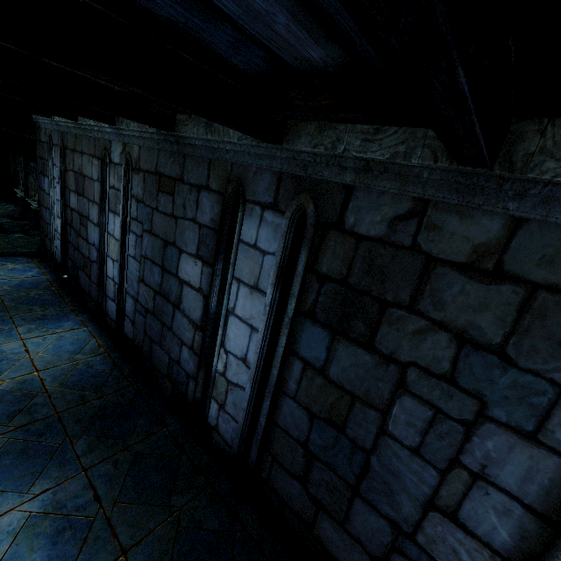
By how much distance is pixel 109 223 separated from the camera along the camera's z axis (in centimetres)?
561

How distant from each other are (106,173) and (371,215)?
5521mm

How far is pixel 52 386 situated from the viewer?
4.51 m

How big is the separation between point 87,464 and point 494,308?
4696 mm

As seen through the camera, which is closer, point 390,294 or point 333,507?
point 390,294

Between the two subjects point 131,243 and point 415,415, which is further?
point 131,243

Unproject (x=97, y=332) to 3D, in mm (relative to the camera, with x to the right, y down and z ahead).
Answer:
(-3948, 1127, 6059)

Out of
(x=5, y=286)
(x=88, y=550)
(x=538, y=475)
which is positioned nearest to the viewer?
(x=538, y=475)

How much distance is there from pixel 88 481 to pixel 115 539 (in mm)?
786

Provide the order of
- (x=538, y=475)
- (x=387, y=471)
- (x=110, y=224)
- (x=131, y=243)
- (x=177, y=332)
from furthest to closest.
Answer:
1. (x=110, y=224)
2. (x=131, y=243)
3. (x=177, y=332)
4. (x=387, y=471)
5. (x=538, y=475)

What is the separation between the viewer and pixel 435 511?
220 centimetres

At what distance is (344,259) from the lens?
2.46 m

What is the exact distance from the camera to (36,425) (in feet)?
12.6

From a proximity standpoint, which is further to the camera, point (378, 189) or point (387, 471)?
point (387, 471)

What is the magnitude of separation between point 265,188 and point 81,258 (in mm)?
6135

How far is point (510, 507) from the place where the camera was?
1.89 metres

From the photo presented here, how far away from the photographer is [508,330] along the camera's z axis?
1806mm

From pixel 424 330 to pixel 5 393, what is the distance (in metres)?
5.77

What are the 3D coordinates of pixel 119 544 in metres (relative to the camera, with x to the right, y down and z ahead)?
(-1.65, 2.71, 2.87)

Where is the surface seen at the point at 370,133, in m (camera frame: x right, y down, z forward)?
(0.66, -1.08, 2.07)

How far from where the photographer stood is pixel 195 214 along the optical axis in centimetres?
377

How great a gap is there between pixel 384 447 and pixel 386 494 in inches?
17.1

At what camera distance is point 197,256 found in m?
3.85
